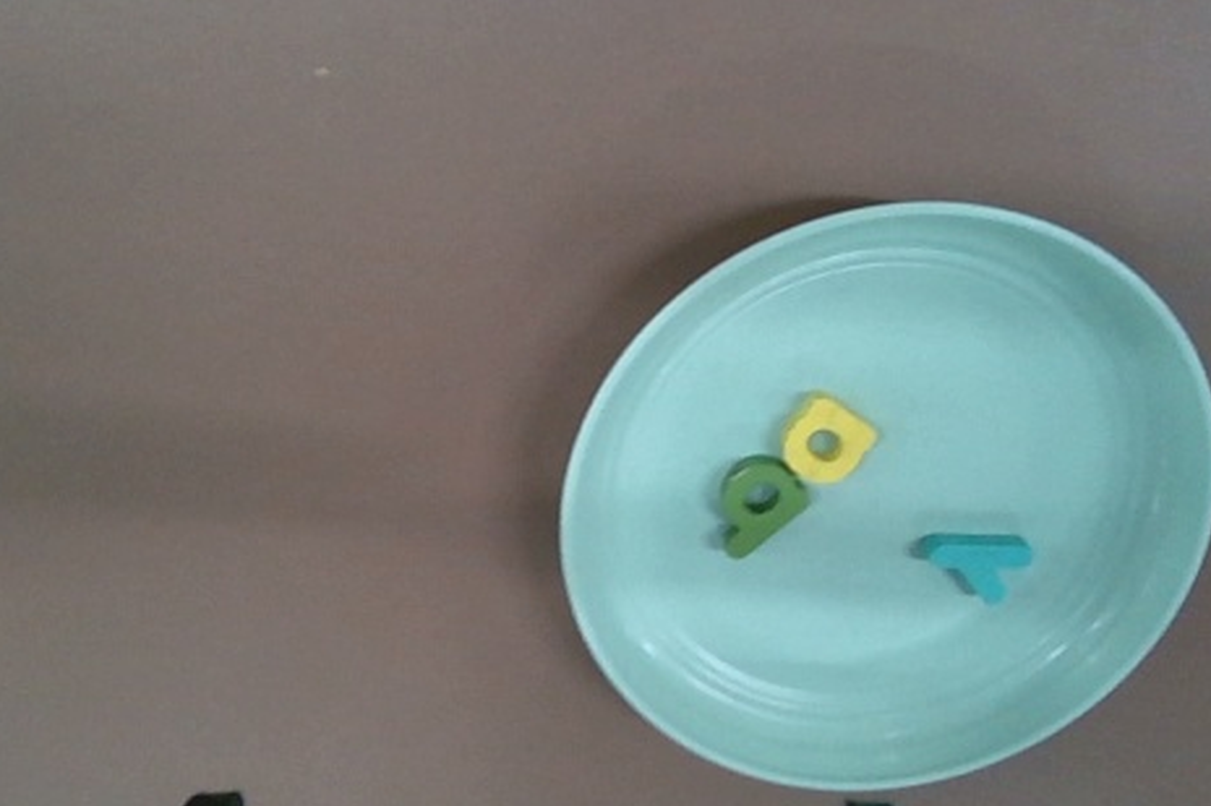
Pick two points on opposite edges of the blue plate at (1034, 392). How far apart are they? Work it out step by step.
Real span ≈ 19.7 cm
Edges: (591, 645), (1191, 346)
Span in pixels = √((1191 − 591)² + (645 − 346)²) = 670 px
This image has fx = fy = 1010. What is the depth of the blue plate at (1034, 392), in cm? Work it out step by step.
Depth = focal length × real span / span in pixels = 1010 × 19.7 / 670 = 29.7 cm
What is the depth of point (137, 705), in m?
0.357
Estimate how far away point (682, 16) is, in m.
0.271
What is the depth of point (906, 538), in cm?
33.2
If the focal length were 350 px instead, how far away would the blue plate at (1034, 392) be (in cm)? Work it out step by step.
Depth = focal length × real span / span in pixels = 350 × 19.7 / 670 = 10.3 cm
